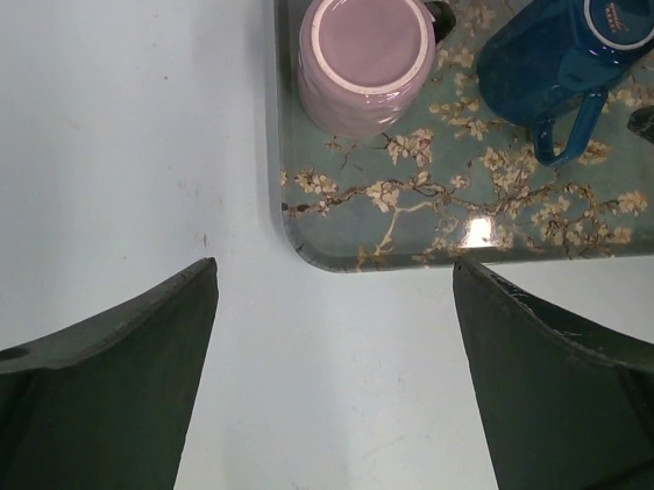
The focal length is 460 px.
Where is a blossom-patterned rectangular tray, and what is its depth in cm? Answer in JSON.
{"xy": [450, 184], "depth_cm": 36.1}
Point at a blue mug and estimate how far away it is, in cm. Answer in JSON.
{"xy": [570, 47], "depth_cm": 26.4}
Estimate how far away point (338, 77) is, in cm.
26.9
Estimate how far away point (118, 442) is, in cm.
8.4
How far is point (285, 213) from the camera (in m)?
0.33
